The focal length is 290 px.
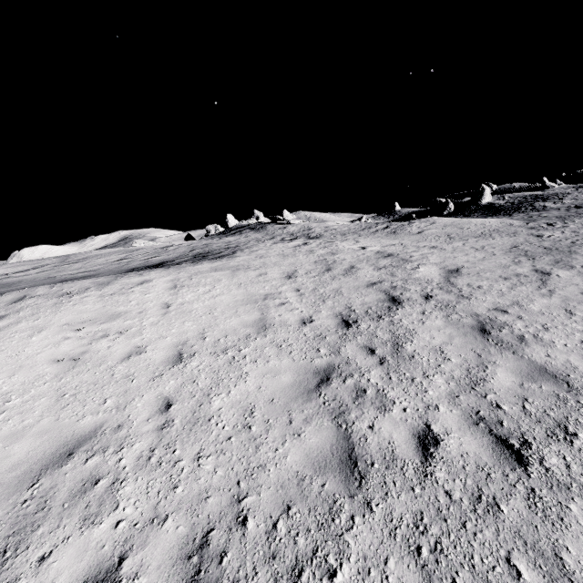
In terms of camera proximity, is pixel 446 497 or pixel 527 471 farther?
pixel 527 471

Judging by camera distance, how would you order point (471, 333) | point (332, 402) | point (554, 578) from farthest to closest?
1. point (471, 333)
2. point (332, 402)
3. point (554, 578)

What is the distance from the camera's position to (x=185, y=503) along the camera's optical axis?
11.7 ft

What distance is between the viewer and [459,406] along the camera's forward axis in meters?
4.70

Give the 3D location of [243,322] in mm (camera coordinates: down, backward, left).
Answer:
(804, -7680, 1260)

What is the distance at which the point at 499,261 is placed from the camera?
12352 mm

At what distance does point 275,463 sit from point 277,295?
19.3ft

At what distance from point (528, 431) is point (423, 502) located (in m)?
2.07

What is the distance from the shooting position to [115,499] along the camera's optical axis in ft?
11.9

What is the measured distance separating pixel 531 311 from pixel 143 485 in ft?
30.0

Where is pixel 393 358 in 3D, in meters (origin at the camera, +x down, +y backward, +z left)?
(1.38, -6.00, -2.09)

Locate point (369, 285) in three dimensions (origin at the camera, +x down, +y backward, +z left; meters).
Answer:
(-0.21, -10.28, -2.75)

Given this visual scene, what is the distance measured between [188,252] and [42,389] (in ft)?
56.1

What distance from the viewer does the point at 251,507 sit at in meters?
3.45

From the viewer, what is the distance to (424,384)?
521 centimetres

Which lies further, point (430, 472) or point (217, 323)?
point (217, 323)

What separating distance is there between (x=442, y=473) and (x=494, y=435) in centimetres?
110

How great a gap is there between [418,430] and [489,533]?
4.47ft

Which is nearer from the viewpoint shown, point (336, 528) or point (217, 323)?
point (336, 528)

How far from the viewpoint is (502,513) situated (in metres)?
3.21

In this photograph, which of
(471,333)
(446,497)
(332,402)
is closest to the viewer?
(446,497)

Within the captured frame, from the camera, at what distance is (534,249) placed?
13898 mm

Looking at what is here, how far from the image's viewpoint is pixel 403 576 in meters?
2.77
